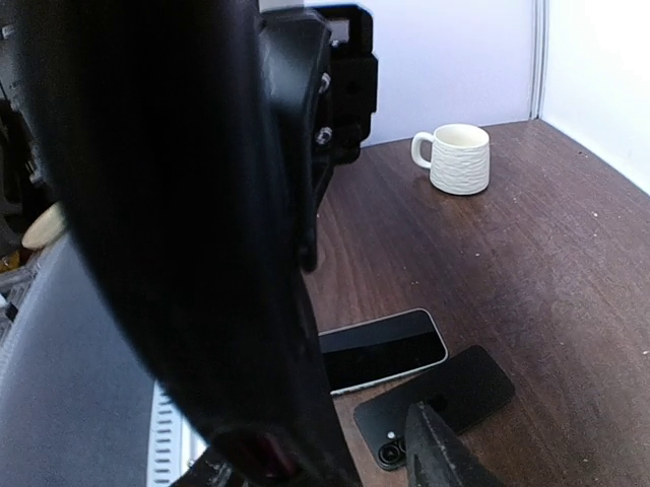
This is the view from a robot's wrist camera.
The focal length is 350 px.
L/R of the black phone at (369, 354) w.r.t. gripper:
right
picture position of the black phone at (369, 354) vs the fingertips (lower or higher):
higher
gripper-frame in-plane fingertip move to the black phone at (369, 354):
right by 0.037m, then down by 0.151m
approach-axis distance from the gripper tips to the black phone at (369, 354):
0.198m
